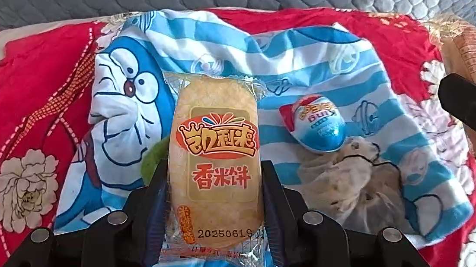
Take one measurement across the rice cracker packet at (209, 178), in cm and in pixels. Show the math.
Actual size: about 3.7 cm
Endpoints: (168, 177), (260, 180)
Size in the image = sqrt((260 - 168)^2 + (180 - 177)^2) = 92 px
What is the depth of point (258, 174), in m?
0.11
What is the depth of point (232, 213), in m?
0.10
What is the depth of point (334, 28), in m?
0.25
